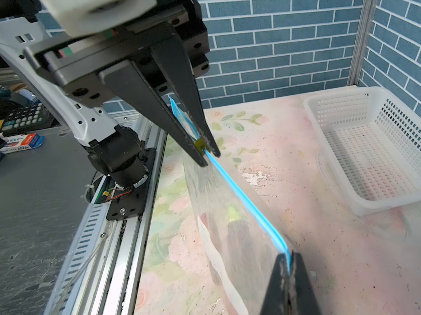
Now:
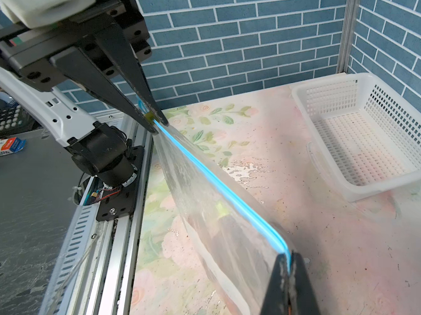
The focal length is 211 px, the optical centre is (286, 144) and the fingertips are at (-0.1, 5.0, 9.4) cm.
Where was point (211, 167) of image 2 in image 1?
[230, 172]
